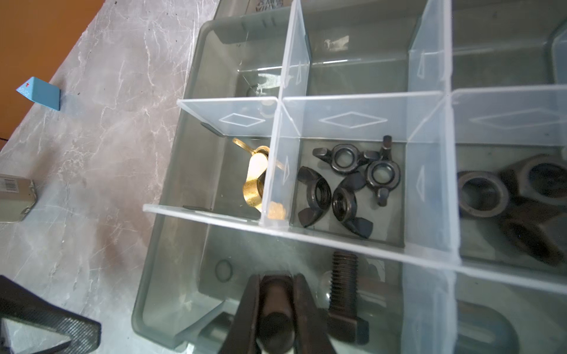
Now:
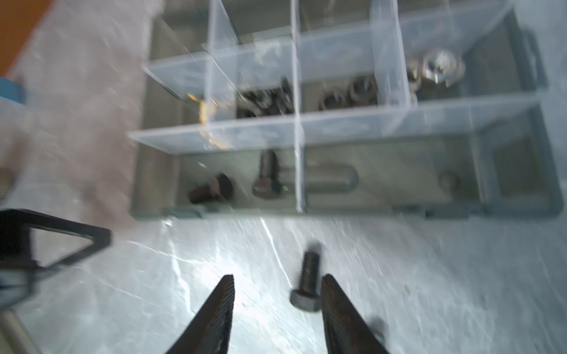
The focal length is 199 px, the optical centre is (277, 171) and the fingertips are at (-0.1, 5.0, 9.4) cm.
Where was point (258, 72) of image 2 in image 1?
[346, 123]
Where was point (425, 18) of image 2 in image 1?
out of view
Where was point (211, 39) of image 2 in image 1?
[282, 70]
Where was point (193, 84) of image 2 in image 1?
[243, 124]
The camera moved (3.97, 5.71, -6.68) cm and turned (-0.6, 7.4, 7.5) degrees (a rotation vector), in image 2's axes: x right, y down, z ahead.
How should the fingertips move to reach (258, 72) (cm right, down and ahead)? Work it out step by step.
Same point in image 1: (346, 123)
Lens distortion: small
Corrected for the turn = (346, 123) rotated by (0.6, -7.4, -7.5) degrees = (312, 116)
Disparity in x = 312 - 258 = 54 px
Pixels from centre = 312 - 277 = 35 px
Depth = (focal length * move right - pixels from centre * move ahead) / disparity = (199 * 3.97 - 35 * (-6.68)) / 54 = (790.03 - (-233.8)) / 54 = 1023.83 / 54 = 19.0 cm
Right of the camera ≈ -1.8 cm
Down from the camera ≈ -8.8 cm
Offset = (right, down, depth) - fingertips = (-1.8, -8.8, 19.0) - (-0.1, 5.0, 9.4) = (-1.7, -13.8, 9.6) cm
Between the fingers? no
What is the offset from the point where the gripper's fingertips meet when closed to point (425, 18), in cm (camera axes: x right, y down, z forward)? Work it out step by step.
Same point in image 1: out of view, so can't triangulate
Depth ≈ 13.7 cm
Right of the camera ≈ 10.3 cm
Down from the camera ≈ -9.9 cm
Offset = (right, down, depth) - fingertips = (10.3, -9.9, 13.7) - (-0.1, 5.0, 9.4) = (10.4, -14.9, 4.3) cm
Between the fingers? no
